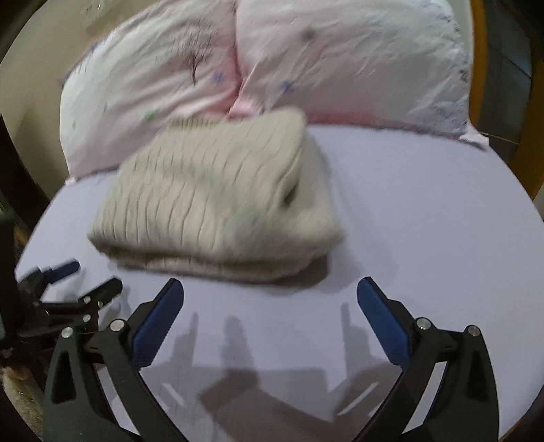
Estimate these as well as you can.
i need the depth for the lavender sheet at pixel (425, 238)
(in cm) Reply in plain English.
Answer: Looking through the camera, the lavender sheet at pixel (425, 238) is about 15.2 centimetres away.
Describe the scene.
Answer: A folded cream-coloured cloth lies on a surface covered with a pale lavender-grey sheet. Behind it are what look like two pale patterned pillows. Black gripper fingers reach in from the bottom of the view.
what is distance of the spot at (260, 296) to the camera
(in cm) Reply in plain English.
Answer: Seen from the camera, the spot at (260, 296) lies at a depth of 14.5 centimetres.
From the camera's point of view, is the spot at (159, 156) or the spot at (350, 343) farther away? Reply in plain English.
Answer: Of the spot at (350, 343) and the spot at (159, 156), the one with the larger depth is the spot at (159, 156).
Looking at this photo, what's the depth of the spot at (289, 349), in cm? Reply in plain English.
Answer: The spot at (289, 349) has a depth from the camera of 11.6 centimetres.
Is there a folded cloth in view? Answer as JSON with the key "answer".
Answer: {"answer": "yes"}
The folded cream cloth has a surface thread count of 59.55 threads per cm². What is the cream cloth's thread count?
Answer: The cream cloth's thread count is 59.55 threads per cm².
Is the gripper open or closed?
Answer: It is open.
